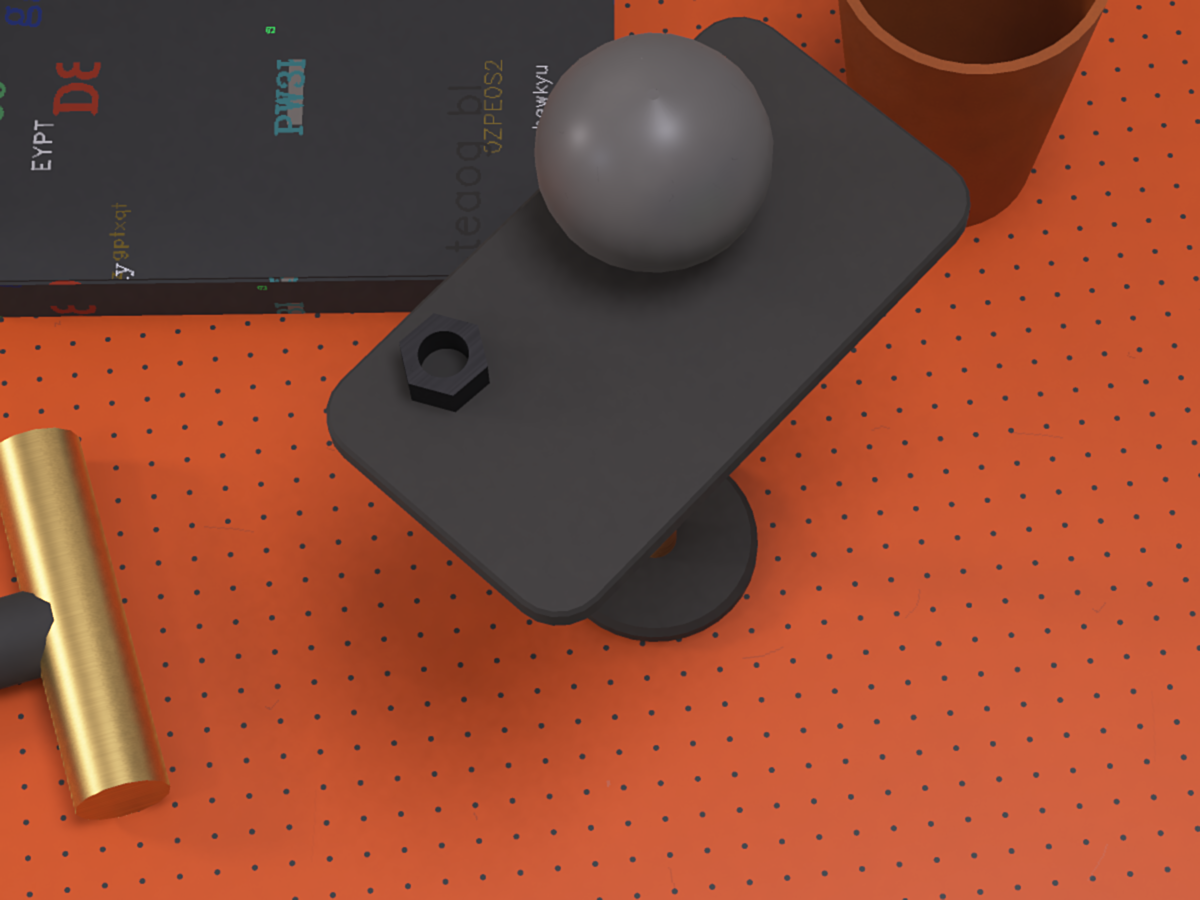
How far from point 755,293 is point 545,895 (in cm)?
20.2

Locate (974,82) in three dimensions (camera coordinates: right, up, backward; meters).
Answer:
(0.100, 0.099, -0.875)

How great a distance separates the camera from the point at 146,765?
89.4 centimetres

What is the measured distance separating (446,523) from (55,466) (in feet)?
0.65

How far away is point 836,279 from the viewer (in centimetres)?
79.2

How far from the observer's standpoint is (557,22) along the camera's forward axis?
98.3cm

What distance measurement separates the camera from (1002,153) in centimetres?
92.8

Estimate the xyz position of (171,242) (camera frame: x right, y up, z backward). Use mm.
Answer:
(-126, 61, -957)

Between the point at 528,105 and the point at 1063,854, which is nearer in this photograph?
the point at 1063,854

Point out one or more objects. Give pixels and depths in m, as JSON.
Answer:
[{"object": "nut", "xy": [438, 339], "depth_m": 0.782}]

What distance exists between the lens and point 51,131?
0.97 metres

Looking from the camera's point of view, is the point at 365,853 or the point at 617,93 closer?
the point at 617,93

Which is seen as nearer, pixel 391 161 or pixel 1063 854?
pixel 1063 854

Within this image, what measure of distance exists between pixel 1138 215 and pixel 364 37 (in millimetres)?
239

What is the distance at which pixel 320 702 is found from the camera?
0.92m

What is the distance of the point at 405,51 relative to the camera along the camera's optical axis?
980 millimetres

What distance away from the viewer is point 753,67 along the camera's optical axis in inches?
32.12

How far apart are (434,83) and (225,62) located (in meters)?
0.06
